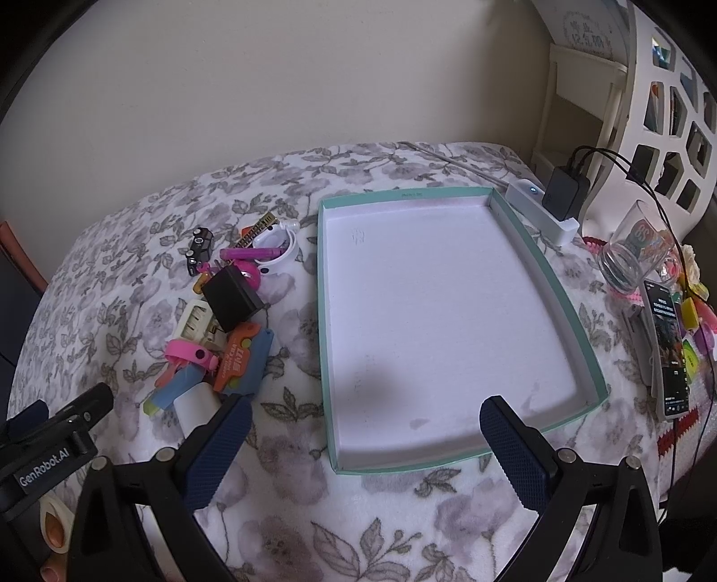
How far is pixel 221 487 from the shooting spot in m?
0.172

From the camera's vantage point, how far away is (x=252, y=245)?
0.293m

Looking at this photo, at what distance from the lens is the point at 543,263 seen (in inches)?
9.46

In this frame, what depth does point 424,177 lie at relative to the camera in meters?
0.375

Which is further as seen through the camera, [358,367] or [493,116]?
[493,116]

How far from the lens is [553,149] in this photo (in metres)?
0.433

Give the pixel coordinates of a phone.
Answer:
(670, 354)

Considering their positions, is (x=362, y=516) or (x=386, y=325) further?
(x=386, y=325)

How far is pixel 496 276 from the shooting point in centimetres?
26.3

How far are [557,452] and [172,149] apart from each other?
75.6 cm

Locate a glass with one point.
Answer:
(637, 255)

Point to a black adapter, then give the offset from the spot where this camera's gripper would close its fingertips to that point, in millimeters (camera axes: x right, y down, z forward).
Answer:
(563, 195), offset (240, -182, 117)

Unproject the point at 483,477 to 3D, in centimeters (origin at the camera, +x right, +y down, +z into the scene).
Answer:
(9.0, 12.1, 16.6)

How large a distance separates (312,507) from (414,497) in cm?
7.5

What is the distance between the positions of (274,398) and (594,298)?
0.357 metres

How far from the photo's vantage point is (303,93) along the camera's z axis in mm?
387

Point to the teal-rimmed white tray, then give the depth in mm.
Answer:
(556, 287), 225 mm

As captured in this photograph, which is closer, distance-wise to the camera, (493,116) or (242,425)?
(242,425)

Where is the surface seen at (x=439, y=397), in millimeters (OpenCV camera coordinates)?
(59, 64, 203)

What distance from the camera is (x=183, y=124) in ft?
1.286

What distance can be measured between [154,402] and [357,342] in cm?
19.9
